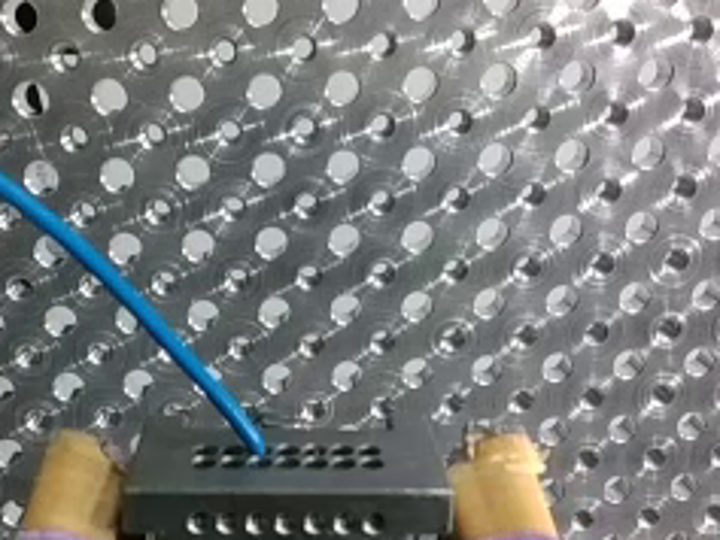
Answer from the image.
Camera distance of point (353, 25) in inches? Answer: 9.4
Report the point-to-point distance between point (232, 189) and point (651, 492). (in inches) Answer: 6.2
Estimate how far from the lens point (666, 480) is. (in inches) Answer: 11.2
Point (651, 492) — depth in inches? Answer: 11.2
Work out how far point (232, 189) is from the camera's viewpoint. (in inches) Answer: 9.7
